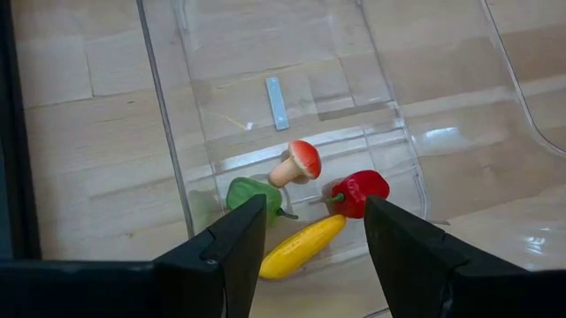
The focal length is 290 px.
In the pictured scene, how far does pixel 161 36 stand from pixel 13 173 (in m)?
0.129

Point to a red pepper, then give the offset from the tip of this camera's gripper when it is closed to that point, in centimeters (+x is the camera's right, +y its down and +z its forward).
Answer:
[359,192], offset (3.8, 0.0, 7.7)

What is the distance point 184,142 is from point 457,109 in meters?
0.220

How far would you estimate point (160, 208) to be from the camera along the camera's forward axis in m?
0.189

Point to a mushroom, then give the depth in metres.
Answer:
(296,162), 0.188 metres

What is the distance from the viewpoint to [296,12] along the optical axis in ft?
0.758

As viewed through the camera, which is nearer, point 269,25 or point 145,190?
point 145,190

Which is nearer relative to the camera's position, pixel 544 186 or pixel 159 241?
pixel 159 241

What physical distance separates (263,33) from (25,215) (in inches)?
7.92

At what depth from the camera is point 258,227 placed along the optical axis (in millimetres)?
90

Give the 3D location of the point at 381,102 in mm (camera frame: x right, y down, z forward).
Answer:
(77, -48, 228)

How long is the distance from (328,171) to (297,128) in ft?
0.129

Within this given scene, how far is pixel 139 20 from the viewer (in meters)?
0.210

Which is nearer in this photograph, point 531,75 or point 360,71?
point 360,71

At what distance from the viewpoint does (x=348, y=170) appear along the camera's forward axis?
21.4cm

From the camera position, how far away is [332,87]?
0.734 feet

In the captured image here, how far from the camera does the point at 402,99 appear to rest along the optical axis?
0.231 m

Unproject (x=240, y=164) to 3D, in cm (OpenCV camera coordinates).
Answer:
(-3.2, 0.2, 20.2)

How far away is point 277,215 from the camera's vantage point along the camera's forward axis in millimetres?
195
